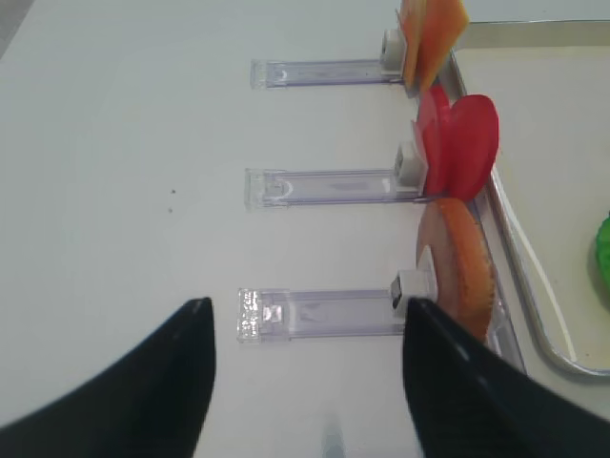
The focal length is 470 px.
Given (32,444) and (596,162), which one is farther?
(596,162)

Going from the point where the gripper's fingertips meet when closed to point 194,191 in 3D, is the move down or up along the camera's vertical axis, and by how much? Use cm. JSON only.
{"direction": "up", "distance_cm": 4.2}

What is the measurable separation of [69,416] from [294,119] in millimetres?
396

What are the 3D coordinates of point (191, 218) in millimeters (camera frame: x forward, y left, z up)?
(380, 94, -9)

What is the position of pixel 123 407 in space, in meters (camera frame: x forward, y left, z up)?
(0.070, 0.027, -0.030)

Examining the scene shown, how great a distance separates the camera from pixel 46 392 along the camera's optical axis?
0.994 ft

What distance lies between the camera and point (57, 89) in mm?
479

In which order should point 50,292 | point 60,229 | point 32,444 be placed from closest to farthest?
point 32,444 → point 50,292 → point 60,229

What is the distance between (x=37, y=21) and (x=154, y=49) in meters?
0.160

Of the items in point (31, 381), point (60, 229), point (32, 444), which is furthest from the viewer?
point (60, 229)

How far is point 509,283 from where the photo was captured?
340 millimetres

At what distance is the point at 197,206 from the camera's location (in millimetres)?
388

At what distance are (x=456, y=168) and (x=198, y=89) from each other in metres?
0.273

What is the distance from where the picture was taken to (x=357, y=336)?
0.320 meters

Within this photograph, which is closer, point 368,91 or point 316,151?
point 316,151

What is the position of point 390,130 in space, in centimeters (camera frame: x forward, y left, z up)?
(43.4, -7.8, 7.2)

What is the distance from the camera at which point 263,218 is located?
379mm

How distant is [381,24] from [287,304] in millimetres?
352

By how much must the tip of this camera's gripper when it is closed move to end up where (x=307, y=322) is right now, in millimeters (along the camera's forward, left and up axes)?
(206, 0, -52)

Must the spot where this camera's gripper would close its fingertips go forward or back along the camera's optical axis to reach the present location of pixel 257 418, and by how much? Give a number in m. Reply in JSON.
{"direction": "forward", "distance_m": 0.170}

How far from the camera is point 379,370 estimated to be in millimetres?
307

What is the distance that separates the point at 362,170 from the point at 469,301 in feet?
0.612

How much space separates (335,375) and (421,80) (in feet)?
0.958

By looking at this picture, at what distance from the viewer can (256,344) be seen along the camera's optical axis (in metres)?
0.318

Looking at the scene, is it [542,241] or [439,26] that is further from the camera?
[439,26]

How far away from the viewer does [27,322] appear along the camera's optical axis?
0.331m

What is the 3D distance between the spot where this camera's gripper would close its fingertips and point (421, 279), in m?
0.190
